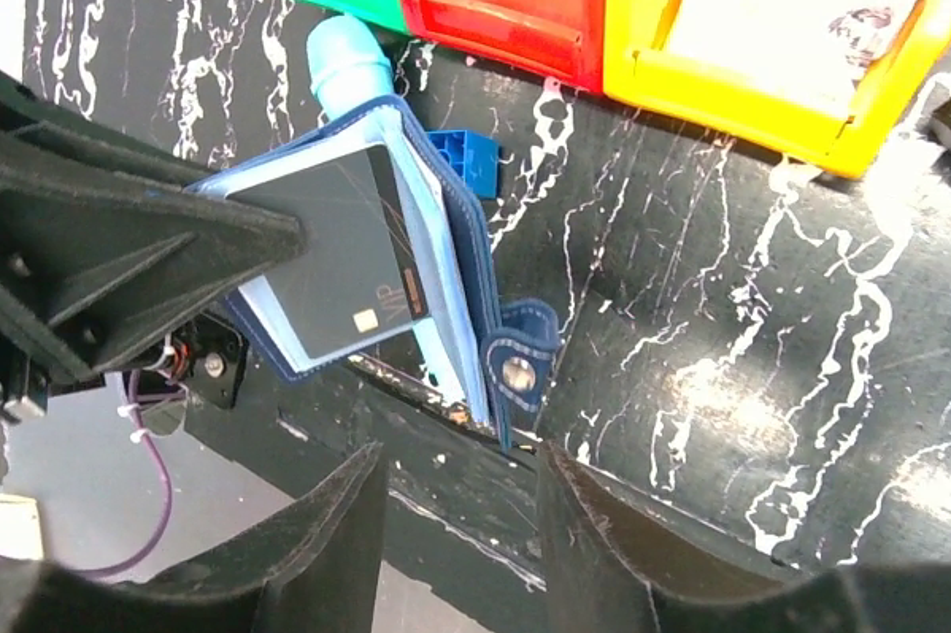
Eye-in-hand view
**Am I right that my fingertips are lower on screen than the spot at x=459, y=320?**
yes

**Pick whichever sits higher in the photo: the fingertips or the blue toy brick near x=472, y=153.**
the blue toy brick near x=472, y=153

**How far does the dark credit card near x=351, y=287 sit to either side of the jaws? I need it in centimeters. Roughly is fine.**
4 centimeters left

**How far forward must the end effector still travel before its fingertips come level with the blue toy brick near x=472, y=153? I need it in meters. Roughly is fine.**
about 0.22 meters

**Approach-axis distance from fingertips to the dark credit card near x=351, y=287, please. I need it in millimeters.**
about 95 millimeters

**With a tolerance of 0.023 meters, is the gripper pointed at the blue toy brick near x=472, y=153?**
no

